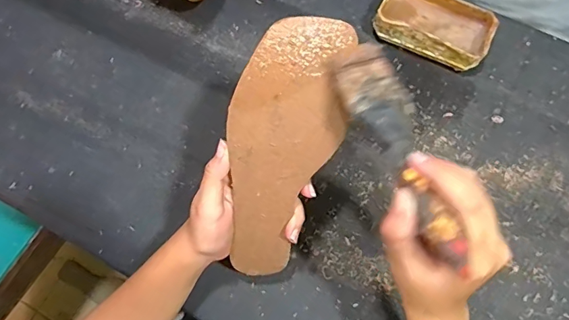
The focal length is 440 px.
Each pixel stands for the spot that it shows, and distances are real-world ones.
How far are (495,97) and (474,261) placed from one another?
0.317m

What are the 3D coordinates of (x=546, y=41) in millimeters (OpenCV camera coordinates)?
(308, -140, 509)

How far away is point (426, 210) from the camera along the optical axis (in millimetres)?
251

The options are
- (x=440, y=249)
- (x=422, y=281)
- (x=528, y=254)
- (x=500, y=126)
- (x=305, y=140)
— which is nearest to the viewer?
(x=440, y=249)

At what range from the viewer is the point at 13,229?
29.04 inches

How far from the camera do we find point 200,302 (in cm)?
45.3

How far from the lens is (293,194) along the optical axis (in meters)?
0.348

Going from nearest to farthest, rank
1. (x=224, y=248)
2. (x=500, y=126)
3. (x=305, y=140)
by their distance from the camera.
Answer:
(x=305, y=140), (x=224, y=248), (x=500, y=126)

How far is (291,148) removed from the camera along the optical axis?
1.068 ft

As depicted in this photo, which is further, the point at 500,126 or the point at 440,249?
the point at 500,126

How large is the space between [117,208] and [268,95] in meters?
0.259

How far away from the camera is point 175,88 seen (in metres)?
0.510

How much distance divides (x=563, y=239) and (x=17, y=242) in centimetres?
78.6

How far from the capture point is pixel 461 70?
499mm

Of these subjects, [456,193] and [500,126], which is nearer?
[456,193]

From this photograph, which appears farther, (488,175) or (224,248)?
(488,175)

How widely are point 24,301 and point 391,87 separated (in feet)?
4.027

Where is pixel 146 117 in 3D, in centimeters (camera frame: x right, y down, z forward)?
(-16.0, -5.0, 50.2)

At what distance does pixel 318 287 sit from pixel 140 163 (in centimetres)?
23.7

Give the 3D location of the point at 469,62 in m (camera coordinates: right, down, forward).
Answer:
(0.203, -0.107, 0.477)

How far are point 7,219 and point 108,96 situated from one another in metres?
0.389

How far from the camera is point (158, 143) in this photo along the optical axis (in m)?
0.493

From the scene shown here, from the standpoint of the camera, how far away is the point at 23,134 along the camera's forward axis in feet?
1.621
